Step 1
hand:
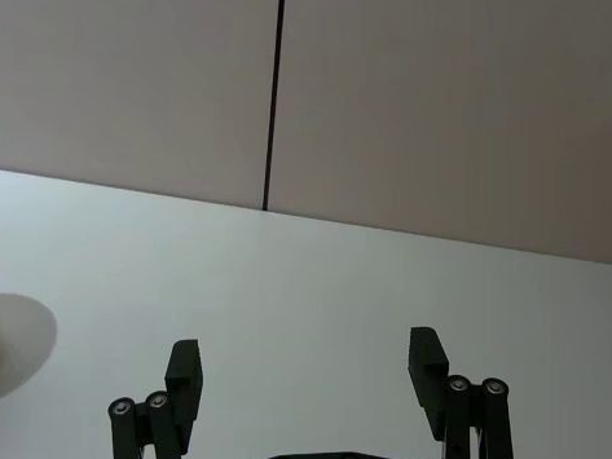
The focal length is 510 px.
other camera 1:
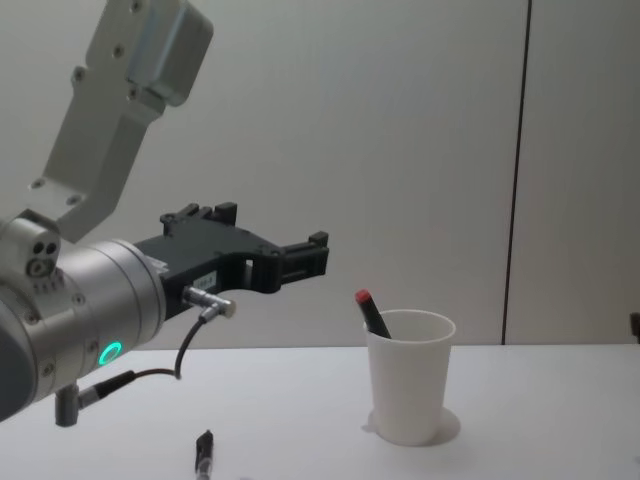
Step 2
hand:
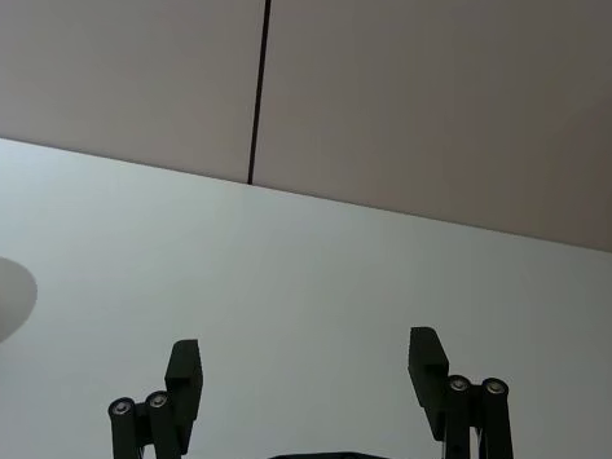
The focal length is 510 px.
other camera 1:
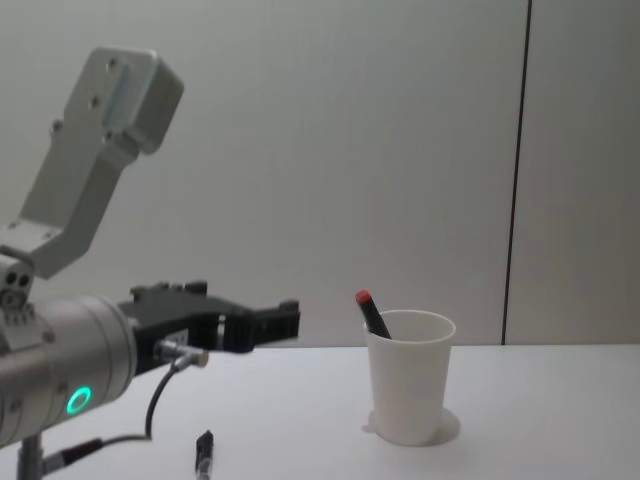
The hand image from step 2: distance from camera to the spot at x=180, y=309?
approximately 36.8cm
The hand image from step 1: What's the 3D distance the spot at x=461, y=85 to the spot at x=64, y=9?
approximately 33.4cm
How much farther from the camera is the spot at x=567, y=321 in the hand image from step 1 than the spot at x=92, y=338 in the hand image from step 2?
8.7cm
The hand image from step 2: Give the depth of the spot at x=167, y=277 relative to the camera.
approximately 38.7cm
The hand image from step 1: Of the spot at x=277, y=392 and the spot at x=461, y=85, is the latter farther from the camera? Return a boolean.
true
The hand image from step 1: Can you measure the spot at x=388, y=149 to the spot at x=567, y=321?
approximately 20.6cm
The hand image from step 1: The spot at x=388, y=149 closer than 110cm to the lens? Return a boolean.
true
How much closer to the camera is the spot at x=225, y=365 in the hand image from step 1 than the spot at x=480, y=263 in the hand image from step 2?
8.7cm
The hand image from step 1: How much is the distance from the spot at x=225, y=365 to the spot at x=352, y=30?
approximately 26.9cm
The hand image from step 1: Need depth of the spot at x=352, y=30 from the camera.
approximately 39.1cm
